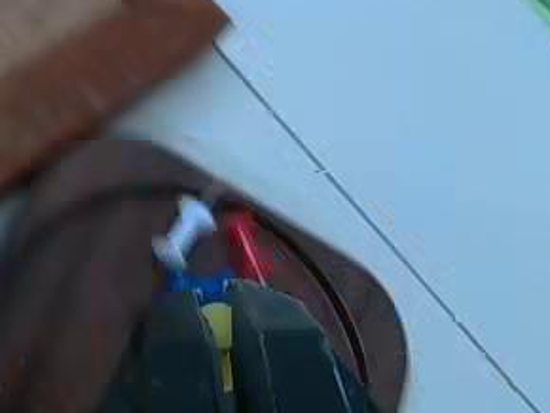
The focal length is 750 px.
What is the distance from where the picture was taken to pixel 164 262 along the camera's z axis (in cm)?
14.6

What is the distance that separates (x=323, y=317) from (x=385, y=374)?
0.058ft

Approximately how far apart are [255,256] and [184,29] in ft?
0.176

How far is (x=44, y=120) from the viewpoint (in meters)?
0.141

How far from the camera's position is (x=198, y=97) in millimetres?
178

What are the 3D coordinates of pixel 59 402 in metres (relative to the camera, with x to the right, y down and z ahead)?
(-0.037, 0.034, 0.125)

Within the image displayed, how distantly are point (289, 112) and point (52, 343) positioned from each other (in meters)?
0.091

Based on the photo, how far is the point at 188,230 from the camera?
148 mm

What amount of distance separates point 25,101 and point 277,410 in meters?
0.097

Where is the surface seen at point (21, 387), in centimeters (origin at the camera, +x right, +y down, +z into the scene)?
(-4.3, 3.1, 12.2)

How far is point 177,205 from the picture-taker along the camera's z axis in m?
0.152

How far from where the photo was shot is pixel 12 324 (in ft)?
0.411

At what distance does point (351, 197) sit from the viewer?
0.636ft

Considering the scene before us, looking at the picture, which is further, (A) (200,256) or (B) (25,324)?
(A) (200,256)

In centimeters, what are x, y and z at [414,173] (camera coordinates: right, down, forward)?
(3.6, -0.9, 20.8)

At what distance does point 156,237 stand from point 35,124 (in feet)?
0.107

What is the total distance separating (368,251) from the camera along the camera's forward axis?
0.191m

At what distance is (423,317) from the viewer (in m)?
0.192

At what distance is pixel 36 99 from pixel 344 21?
0.334 ft
